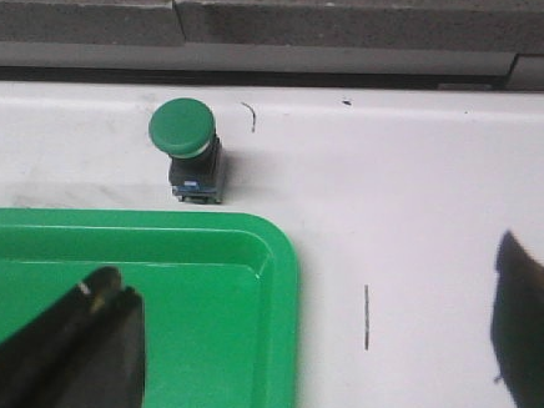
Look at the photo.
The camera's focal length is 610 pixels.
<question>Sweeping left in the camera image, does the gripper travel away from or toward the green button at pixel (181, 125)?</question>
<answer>toward</answer>
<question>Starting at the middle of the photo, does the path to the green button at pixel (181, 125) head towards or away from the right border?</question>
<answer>away from</answer>
